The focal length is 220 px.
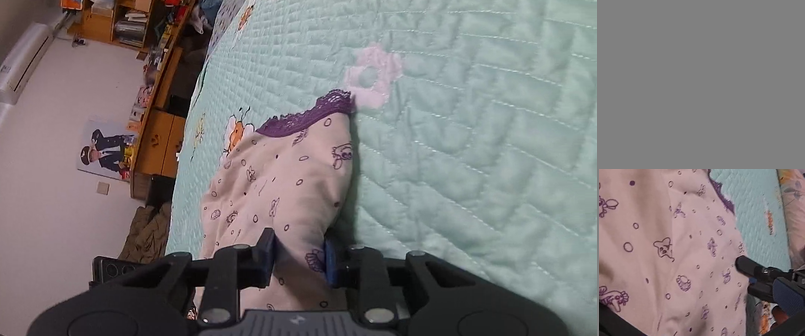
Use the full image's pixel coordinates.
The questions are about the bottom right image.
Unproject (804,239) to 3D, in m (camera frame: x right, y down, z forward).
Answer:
(0.510, -0.057, 1.004)

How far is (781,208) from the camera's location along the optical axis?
998 mm

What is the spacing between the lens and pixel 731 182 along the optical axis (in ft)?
1.143

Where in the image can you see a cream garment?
(645, 225)

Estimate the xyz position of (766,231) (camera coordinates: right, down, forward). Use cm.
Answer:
(16.7, -5.3, 54.6)

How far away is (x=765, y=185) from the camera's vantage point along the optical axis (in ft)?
2.204

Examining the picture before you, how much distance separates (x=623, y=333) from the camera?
71mm

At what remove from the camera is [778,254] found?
2.171 feet

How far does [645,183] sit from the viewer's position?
124 mm

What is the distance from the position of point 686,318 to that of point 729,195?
8.64 inches

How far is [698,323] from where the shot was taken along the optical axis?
0.613 ft

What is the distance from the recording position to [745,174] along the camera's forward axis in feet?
1.473
